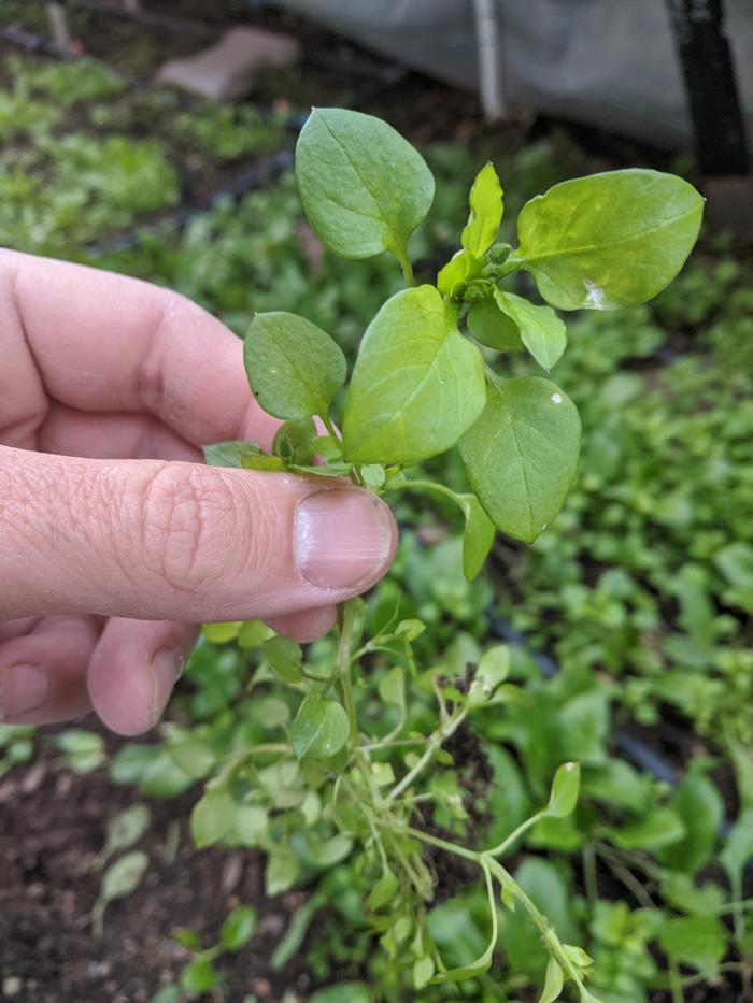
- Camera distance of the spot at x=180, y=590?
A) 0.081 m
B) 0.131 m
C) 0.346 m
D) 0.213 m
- D
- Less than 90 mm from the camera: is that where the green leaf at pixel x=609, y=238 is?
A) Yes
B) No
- B
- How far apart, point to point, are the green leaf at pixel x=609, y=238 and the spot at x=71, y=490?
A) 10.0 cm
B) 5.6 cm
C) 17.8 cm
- A
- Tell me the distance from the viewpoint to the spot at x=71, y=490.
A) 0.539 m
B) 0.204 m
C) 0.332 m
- B
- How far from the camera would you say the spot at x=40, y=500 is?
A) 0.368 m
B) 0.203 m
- B
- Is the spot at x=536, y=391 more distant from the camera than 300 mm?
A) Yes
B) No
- B
